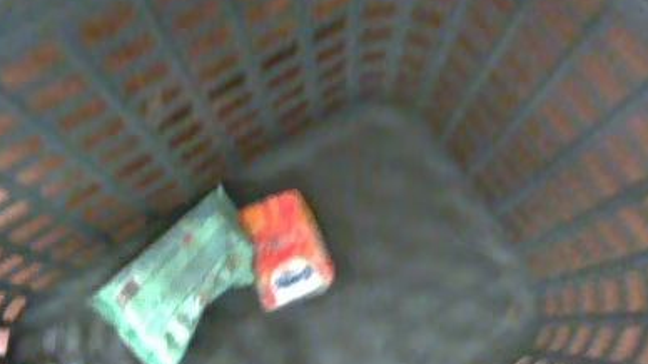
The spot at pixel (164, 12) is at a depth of 24.1 centimeters.
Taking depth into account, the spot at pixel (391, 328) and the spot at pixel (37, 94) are 27.1 centimeters apart.
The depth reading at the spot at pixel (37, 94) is 23.9 centimeters.
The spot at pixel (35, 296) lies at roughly 39.1 centimeters from the camera.
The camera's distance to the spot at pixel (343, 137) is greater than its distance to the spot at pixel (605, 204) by 13.6 centimeters.
